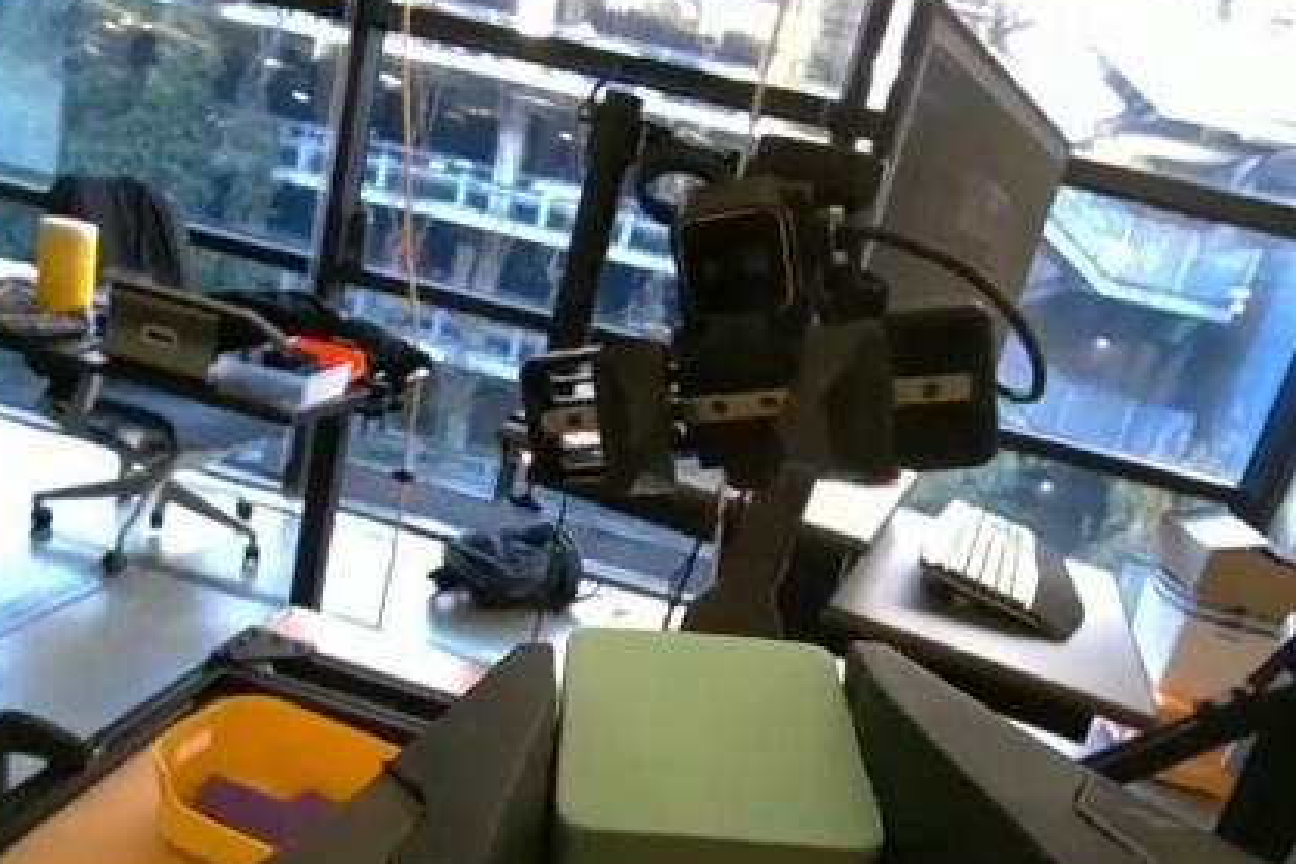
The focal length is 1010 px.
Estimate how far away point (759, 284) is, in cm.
42.9
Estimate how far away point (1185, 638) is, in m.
3.143
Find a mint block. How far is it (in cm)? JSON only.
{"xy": [710, 837], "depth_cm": 8.4}
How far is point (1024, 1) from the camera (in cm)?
308.3
